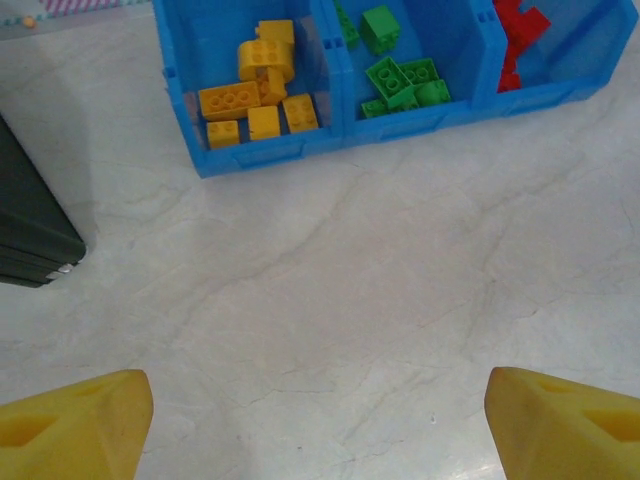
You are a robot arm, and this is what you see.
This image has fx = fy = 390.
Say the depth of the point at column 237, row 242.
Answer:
That's 0.42 metres.
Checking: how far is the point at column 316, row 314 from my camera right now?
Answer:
Looks like 0.41 metres.
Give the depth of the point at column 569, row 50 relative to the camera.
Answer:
The camera is 0.45 metres from the point at column 569, row 50.
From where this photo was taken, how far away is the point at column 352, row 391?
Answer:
About 0.40 metres.
